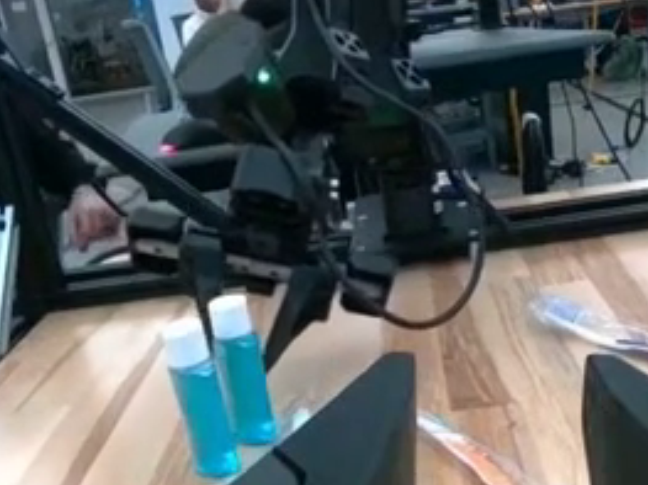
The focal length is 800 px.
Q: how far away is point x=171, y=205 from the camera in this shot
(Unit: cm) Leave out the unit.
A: 77.2
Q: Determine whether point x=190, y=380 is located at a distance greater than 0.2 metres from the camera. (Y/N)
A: Y
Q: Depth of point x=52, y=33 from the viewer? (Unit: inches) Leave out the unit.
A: 192.5
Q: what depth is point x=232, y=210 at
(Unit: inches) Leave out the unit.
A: 21.7
